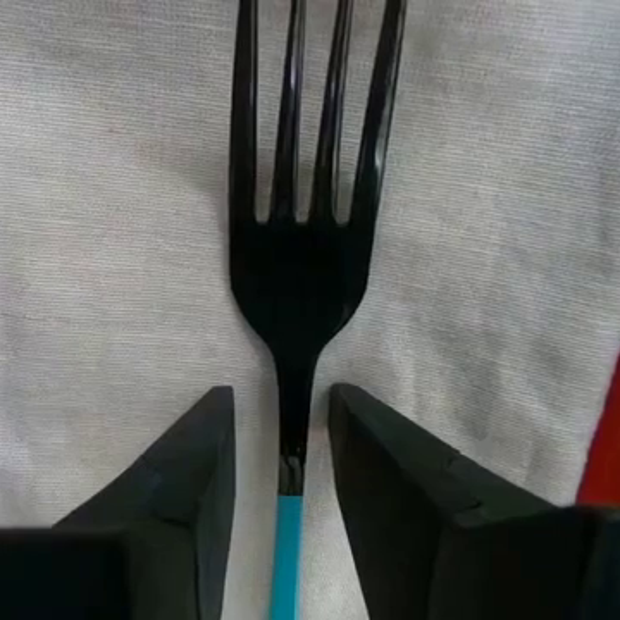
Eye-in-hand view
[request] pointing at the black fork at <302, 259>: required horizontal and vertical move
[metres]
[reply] 0.003 right / 0.029 up
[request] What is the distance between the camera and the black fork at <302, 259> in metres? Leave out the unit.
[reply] 0.104
